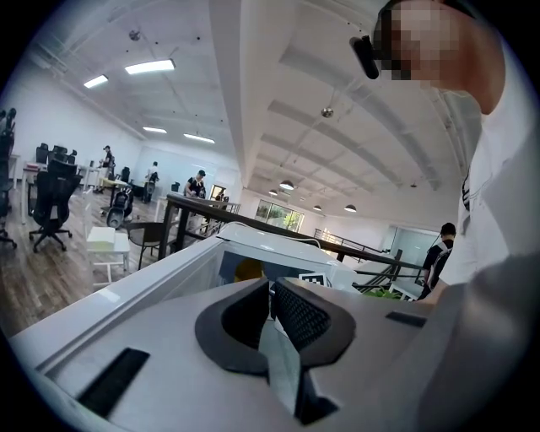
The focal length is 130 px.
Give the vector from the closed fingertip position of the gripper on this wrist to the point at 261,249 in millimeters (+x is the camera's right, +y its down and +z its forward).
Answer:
(-34, 37, 220)

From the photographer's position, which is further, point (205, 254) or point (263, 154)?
point (263, 154)

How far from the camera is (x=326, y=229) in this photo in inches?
275.16

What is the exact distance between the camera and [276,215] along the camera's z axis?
6.34m

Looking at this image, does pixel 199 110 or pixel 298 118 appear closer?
pixel 298 118

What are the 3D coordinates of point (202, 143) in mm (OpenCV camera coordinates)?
(-2922, -3100, 4672)

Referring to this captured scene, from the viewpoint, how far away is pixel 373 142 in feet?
8.58

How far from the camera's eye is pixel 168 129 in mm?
4137

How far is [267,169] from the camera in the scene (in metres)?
6.28

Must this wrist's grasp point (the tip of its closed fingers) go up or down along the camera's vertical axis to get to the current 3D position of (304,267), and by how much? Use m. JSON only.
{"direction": "down", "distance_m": 0.101}

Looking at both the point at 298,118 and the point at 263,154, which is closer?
the point at 298,118

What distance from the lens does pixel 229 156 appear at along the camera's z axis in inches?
198.38

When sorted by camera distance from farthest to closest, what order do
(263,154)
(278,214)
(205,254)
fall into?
(278,214)
(263,154)
(205,254)

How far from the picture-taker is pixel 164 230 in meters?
0.83

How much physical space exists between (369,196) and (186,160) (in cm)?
855.1

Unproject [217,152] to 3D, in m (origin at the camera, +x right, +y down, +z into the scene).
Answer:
(-2.293, -2.684, 4.886)

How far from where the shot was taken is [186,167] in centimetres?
465.4

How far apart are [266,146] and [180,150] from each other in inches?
149.32

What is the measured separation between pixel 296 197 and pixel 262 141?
3393 mm

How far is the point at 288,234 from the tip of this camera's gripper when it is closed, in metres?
0.79

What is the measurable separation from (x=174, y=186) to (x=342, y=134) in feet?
19.34

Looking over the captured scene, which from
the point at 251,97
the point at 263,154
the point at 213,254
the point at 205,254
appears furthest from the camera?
the point at 263,154

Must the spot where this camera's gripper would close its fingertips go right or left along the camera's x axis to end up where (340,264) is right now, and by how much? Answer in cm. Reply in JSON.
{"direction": "right", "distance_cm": 23.1}

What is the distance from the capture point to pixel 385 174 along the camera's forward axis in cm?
348.4

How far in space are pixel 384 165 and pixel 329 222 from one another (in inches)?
169.82

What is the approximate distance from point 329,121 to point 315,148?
1519 millimetres

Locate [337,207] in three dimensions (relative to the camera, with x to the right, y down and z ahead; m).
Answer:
(3.694, -0.443, 6.585)
